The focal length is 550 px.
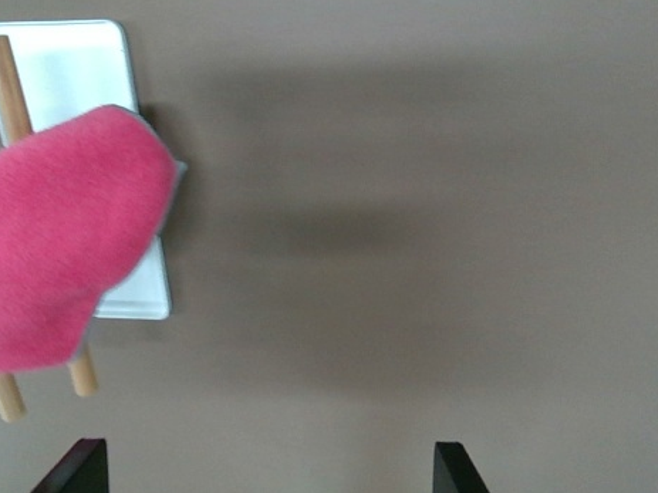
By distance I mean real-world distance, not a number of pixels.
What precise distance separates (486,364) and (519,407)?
0.186ft

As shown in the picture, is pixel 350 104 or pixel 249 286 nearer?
pixel 350 104

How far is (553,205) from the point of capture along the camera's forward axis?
1.321 ft

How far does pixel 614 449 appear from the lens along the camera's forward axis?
50.6 cm

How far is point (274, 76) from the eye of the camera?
372 millimetres

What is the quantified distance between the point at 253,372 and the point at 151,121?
234mm

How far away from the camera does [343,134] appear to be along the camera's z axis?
0.388 m

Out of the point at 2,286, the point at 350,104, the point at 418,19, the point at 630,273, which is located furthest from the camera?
the point at 630,273

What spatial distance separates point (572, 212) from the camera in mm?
405

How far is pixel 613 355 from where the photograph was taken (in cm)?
45.9

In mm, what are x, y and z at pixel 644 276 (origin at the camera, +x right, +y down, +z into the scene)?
(239, 23, 425)

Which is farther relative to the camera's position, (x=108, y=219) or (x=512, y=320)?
(x=512, y=320)

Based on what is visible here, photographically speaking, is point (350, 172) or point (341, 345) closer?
point (350, 172)

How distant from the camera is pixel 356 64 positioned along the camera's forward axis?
0.366 meters

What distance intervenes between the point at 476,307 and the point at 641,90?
19.2cm

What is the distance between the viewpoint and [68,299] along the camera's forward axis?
1.086 feet

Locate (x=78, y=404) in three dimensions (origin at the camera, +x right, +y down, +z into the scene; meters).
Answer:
(-0.242, 0.153, 0.523)

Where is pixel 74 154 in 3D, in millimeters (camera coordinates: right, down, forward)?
(-145, -53, 306)

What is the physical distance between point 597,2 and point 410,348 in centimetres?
28.5

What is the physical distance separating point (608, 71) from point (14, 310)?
0.397 meters

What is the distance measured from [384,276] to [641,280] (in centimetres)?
19.5

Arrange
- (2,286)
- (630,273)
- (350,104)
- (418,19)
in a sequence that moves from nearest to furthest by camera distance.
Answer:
1. (2,286)
2. (418,19)
3. (350,104)
4. (630,273)

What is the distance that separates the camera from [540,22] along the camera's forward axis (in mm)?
348
